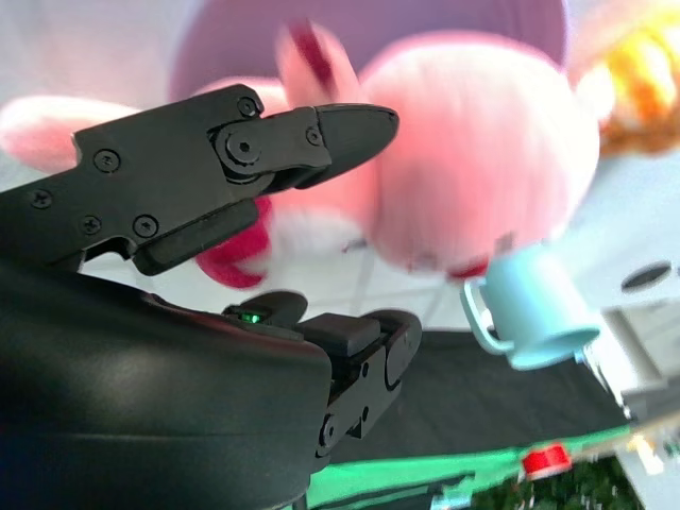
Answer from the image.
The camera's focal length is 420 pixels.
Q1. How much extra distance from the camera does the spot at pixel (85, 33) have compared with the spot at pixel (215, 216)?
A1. The spot at pixel (85, 33) is farther by 0.089 metres.

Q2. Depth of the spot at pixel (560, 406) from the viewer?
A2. Maybe 0.860 metres.

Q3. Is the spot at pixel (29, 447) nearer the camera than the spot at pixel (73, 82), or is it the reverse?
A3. It's the spot at pixel (29, 447).

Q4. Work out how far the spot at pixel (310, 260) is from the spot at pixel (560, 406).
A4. I'd say 0.771 metres.

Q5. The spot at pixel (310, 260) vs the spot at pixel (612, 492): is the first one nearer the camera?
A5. Yep.

